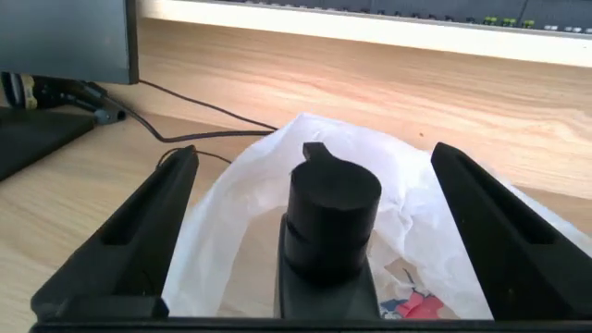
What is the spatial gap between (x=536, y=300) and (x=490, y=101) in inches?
13.77

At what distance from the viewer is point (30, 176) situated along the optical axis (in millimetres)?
335

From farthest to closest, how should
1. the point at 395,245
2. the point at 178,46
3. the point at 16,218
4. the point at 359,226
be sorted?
the point at 178,46 > the point at 16,218 > the point at 395,245 > the point at 359,226

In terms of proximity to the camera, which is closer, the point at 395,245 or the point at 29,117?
the point at 395,245

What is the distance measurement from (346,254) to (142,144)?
1.258ft

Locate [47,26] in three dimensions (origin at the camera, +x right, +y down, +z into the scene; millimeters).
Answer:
(-235, -137, 290)

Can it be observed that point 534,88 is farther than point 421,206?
Yes

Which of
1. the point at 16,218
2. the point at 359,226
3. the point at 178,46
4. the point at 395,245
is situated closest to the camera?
the point at 359,226

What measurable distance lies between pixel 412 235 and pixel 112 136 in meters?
0.406

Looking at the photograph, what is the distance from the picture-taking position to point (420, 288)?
229 mm

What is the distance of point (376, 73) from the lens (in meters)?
0.373

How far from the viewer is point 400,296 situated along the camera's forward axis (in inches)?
8.88

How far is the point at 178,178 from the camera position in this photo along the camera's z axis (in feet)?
0.330

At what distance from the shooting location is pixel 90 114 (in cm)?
46.8

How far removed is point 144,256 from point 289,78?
361 millimetres

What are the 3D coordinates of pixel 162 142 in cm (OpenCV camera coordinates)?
(-18.1, -3.5, 42.0)

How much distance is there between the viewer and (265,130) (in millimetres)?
448

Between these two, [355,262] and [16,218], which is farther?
[16,218]

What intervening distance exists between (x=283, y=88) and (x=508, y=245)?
0.367 m

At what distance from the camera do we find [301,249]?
106 millimetres

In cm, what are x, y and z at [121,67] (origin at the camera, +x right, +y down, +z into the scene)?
(-16.6, -9.7, 29.2)

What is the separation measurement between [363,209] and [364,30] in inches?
8.49

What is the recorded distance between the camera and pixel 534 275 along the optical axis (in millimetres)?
70
